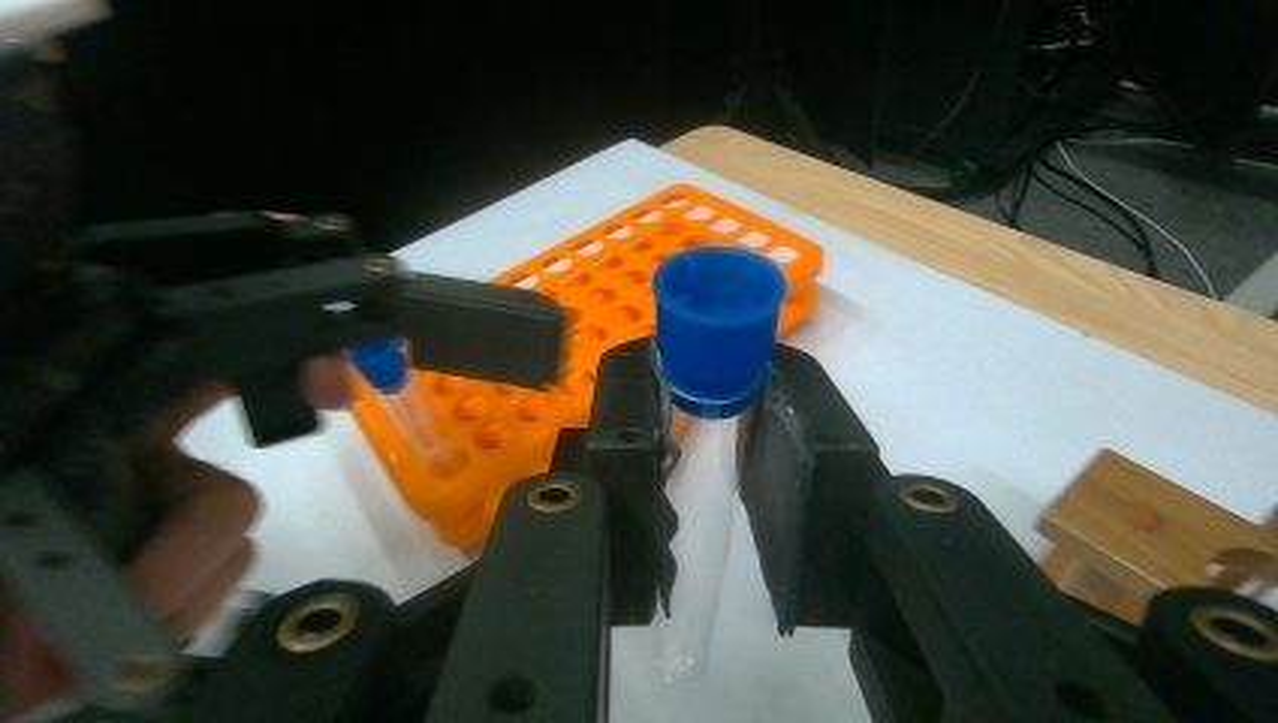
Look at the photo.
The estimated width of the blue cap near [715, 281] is 1.2 cm.
